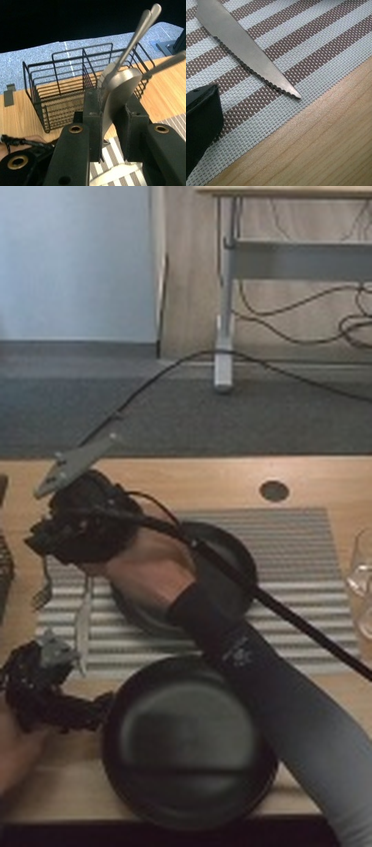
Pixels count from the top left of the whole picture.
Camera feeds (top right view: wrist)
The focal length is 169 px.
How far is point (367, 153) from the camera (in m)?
0.089
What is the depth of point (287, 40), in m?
0.117
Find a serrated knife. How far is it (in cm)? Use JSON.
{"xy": [246, 50], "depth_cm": 11.2}
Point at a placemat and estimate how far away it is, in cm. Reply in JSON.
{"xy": [330, 35], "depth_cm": 12.0}
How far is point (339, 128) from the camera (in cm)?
9.4
